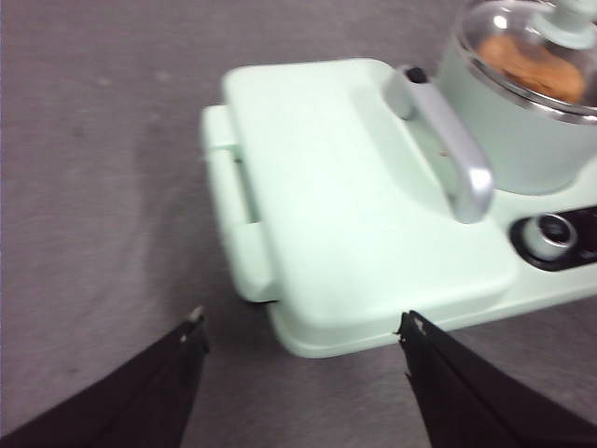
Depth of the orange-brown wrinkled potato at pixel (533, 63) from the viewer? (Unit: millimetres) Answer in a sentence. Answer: Seen from the camera, the orange-brown wrinkled potato at pixel (533, 63) lies at a depth of 359 millimeters.
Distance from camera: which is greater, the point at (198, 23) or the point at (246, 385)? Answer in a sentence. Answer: Of the point at (198, 23) and the point at (246, 385), the more distant from the viewpoint is the point at (198, 23).
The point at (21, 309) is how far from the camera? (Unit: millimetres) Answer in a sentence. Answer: As far as I can tell, the point at (21, 309) is 319 millimeters from the camera.
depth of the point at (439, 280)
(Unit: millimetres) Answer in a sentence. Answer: The depth of the point at (439, 280) is 269 millimeters.
